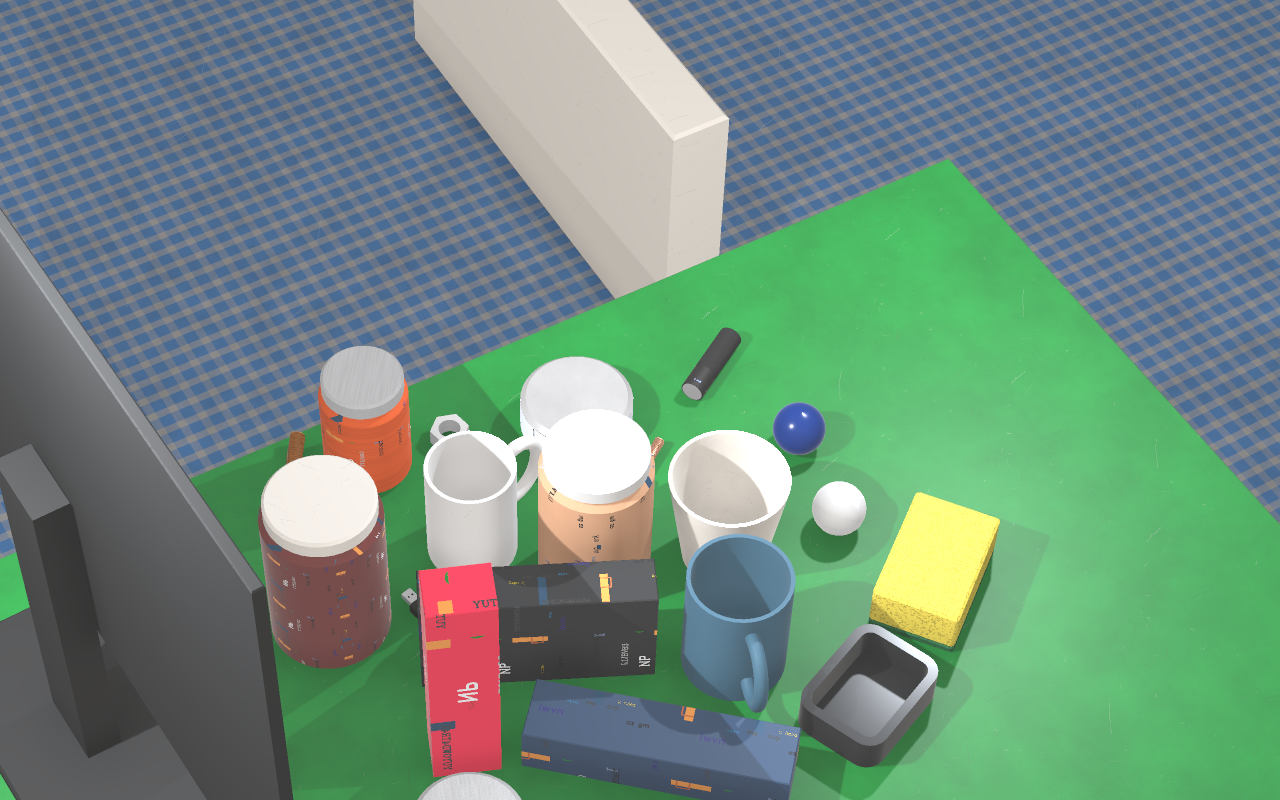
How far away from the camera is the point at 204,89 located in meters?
3.659

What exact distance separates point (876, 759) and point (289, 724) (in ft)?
1.338

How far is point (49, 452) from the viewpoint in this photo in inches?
66.28

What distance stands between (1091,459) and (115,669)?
74.1 centimetres

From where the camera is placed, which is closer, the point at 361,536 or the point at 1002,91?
the point at 361,536

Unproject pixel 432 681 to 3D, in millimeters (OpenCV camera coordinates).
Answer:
(-136, 184, 1805)

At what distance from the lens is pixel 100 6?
12.321ft

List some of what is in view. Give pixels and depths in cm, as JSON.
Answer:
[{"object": "ball", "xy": [839, 508], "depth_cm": 200.9}, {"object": "jar", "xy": [325, 561], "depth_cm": 185.1}]

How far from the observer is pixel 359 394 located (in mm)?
1977

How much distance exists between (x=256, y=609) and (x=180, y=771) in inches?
20.67

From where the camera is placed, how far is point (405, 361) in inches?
132.66

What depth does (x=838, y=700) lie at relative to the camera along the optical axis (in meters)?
1.943

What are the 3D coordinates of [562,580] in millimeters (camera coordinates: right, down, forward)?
(-53, 124, 1893)

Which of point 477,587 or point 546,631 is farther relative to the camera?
point 546,631

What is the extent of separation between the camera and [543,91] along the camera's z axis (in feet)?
11.093

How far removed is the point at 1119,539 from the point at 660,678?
36.4 centimetres

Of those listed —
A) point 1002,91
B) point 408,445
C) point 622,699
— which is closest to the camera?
point 622,699

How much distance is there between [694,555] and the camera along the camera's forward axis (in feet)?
6.246
